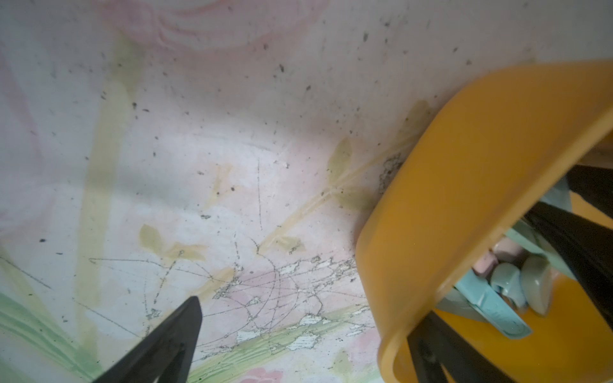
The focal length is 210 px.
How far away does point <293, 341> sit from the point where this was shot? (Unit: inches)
The estimated depth of point <293, 341> from the camera is 7.5 in.
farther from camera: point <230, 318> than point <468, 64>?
Yes
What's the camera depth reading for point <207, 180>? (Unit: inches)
Point <207, 180> is at a depth of 4.4 in.
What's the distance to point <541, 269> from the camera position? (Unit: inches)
Measured from the camera, point <541, 269> is 5.9 in away.
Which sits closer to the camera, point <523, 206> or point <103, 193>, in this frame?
Of point <523, 206> and point <103, 193>, the lower depth value goes to point <523, 206>.
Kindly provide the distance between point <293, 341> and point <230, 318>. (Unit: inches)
Taking depth into account, point <293, 341> and point <230, 318> are 2.5 in apart.
